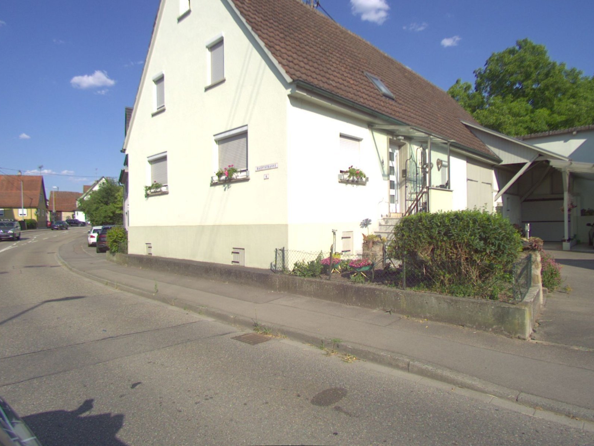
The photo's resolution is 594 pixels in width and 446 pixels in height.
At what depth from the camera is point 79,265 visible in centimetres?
2088

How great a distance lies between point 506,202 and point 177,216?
1678 centimetres

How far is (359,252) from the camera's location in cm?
978

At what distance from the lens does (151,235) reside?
41.4 feet

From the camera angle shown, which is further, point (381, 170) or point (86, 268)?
point (86, 268)

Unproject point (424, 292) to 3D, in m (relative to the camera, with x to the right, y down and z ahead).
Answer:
(1.96, 1.03, 5.70)

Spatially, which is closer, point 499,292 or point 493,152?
point 499,292

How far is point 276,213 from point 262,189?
721mm

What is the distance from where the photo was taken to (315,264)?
857cm

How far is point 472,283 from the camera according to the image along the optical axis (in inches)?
215

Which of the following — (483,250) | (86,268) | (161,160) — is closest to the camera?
(483,250)

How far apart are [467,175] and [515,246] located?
455 inches

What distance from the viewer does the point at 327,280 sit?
7.39 meters

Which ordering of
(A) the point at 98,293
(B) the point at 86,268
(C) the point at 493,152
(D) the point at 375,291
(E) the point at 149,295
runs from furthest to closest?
(B) the point at 86,268 → (C) the point at 493,152 → (A) the point at 98,293 → (E) the point at 149,295 → (D) the point at 375,291

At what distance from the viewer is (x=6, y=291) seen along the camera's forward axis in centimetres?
1218

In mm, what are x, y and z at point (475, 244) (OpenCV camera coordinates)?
(2491, 294, 5207)

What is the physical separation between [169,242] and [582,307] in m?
10.5

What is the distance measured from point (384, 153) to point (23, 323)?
9.77 meters

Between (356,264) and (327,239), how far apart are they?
1355 mm

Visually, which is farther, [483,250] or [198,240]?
[198,240]

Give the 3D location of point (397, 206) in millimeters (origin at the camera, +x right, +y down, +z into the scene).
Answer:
(3219, -524, 11910)

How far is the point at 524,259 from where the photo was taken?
5.22m

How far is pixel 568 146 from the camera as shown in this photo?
20.5 m
